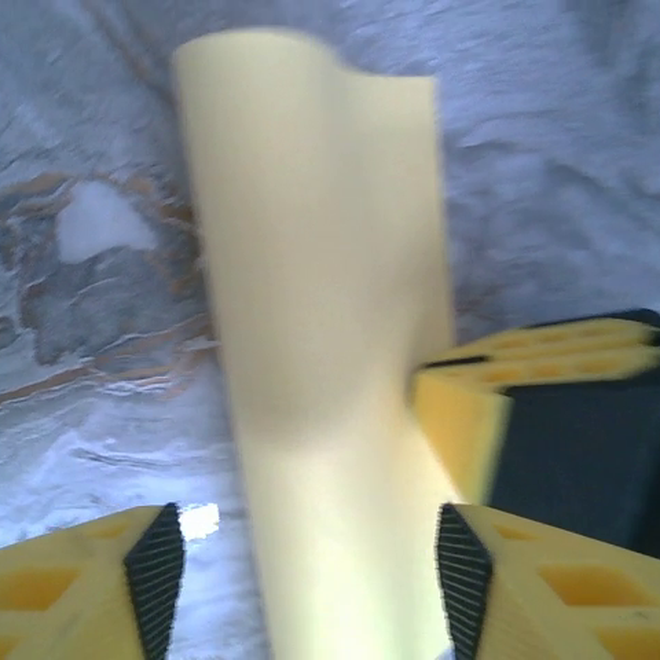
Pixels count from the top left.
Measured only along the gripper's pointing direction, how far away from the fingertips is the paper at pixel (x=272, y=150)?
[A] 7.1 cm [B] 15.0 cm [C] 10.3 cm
[A]
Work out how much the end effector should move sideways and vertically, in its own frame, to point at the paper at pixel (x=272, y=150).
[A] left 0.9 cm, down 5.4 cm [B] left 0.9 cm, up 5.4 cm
[B]
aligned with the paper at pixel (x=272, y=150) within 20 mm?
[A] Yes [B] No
[B]
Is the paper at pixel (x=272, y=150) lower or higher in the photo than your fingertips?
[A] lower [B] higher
[B]
